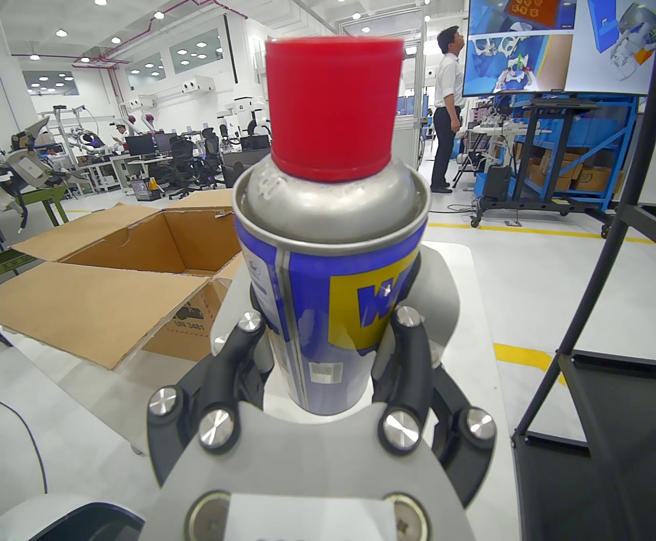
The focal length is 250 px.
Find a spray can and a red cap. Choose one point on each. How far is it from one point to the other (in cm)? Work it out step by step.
Spray can: at (331, 220), depth: about 6.5 cm
Red cap: at (333, 90), depth: about 5.3 cm
Offset across the image: about 2.7 cm
Depth offset = 6.5 - 5.3 = 1.2 cm
Total distance = sqrt(offset across the image^2 + depth offset^2) = sqrt(2.7^2 + 1.2^2) = 3.0 cm
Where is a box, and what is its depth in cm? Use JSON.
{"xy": [126, 278], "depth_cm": 27.5}
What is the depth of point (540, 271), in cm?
149.1
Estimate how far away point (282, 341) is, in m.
0.099
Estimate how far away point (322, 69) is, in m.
0.051
